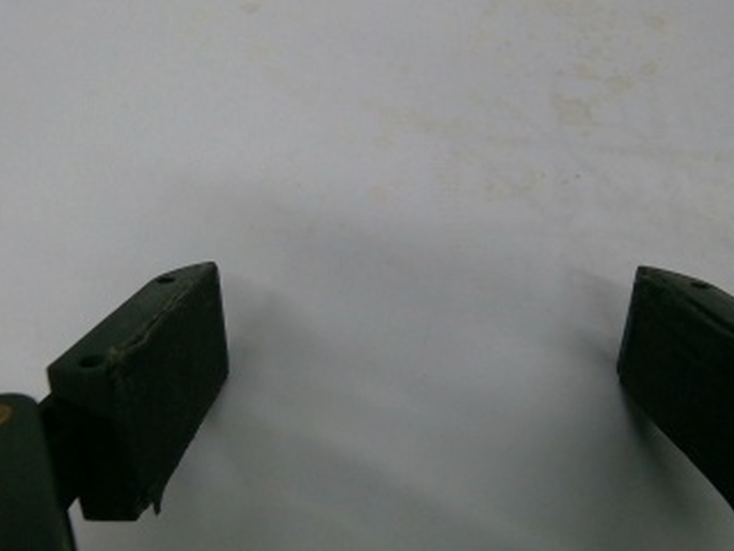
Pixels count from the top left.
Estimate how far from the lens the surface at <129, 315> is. 7.0 centimeters
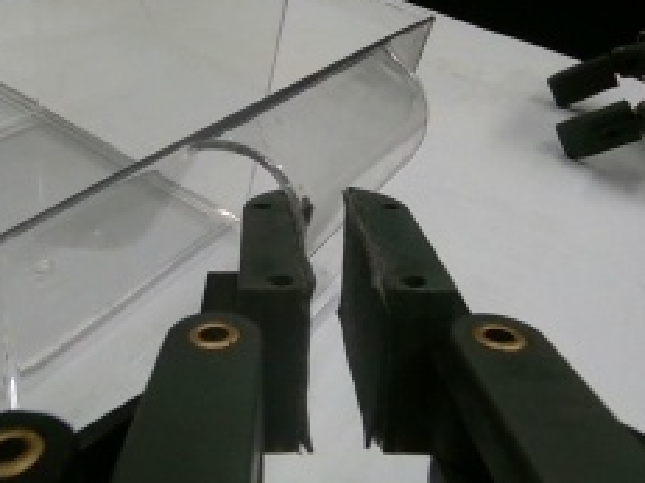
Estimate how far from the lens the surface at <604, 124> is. 35.2 centimeters
